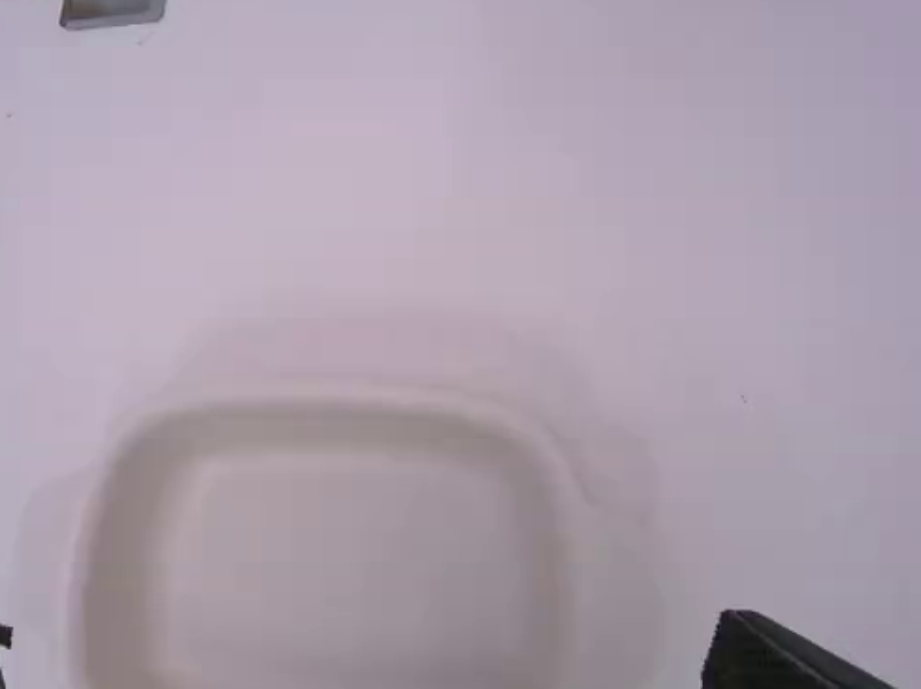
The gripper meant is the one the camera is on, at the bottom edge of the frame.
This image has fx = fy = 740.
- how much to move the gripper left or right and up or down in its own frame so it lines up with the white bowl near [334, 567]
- Left: 10 mm, down: 127 mm.
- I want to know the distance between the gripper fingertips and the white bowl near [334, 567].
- Approximately 213 mm.
